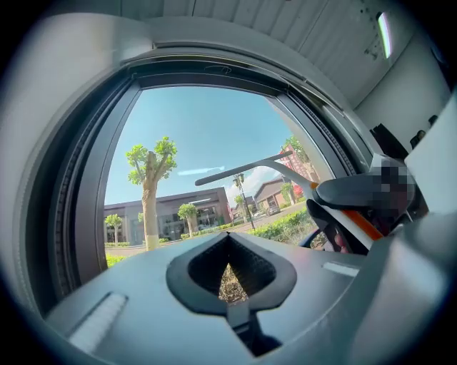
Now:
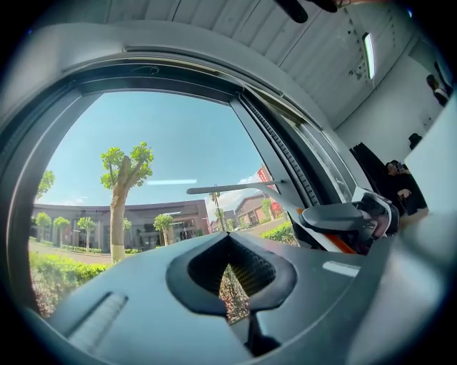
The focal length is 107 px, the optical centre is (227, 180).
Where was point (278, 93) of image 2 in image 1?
[301, 79]
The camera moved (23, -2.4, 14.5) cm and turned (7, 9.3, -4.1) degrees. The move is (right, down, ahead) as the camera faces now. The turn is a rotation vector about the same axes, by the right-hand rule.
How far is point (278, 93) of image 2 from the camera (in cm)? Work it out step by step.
Match in image 1: (301, 79)
Lens distortion: too large to triangulate
Depth ~ 104.2 cm
